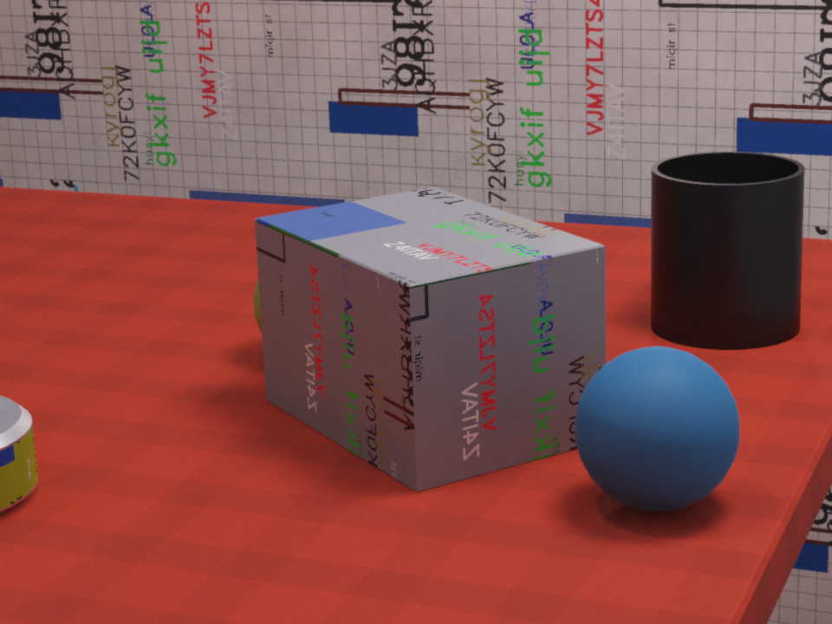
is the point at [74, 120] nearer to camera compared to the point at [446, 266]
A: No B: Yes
A
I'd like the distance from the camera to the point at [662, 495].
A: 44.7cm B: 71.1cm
B
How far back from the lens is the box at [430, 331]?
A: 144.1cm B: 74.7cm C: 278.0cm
B
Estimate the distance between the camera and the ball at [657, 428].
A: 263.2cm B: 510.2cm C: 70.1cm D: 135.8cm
C
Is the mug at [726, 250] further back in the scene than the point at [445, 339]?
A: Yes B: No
A
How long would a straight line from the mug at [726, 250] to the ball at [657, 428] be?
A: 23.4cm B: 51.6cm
A
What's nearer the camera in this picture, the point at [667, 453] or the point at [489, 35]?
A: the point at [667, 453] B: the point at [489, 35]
A
